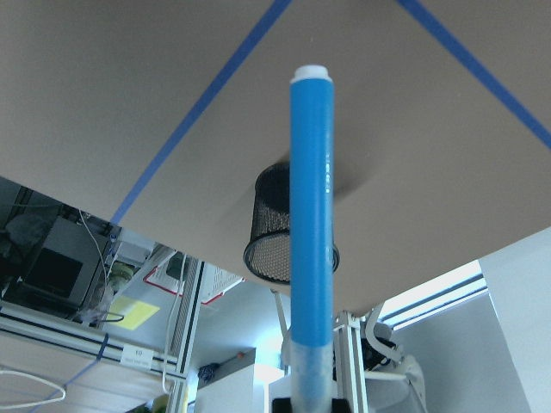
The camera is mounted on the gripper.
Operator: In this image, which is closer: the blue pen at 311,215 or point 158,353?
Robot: The closer one is the blue pen at 311,215.
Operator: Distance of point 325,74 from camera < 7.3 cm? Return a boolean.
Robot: False
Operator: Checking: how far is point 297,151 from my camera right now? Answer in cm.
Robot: Maybe 12.3 cm.
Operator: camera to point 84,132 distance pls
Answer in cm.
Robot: About 40.0 cm from the camera.
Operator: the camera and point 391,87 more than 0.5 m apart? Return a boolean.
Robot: False
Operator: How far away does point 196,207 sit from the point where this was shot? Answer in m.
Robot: It's roughly 0.479 m from the lens.
